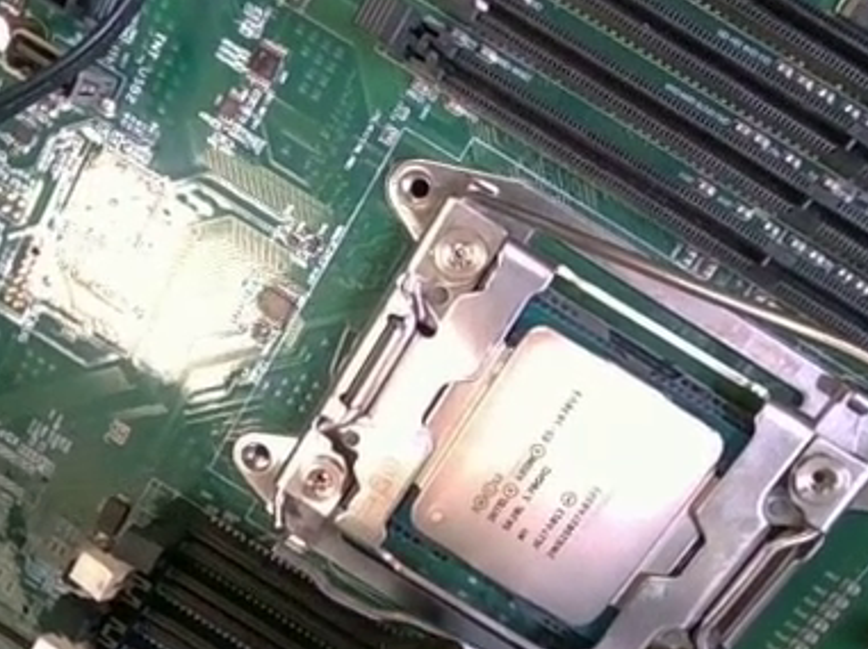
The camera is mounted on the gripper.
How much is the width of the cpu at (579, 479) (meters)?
about 0.04 m
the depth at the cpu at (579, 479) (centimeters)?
about 15 cm
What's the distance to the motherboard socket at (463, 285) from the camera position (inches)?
about 6 in
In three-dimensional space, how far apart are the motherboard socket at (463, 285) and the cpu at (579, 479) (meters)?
about 0.04 m
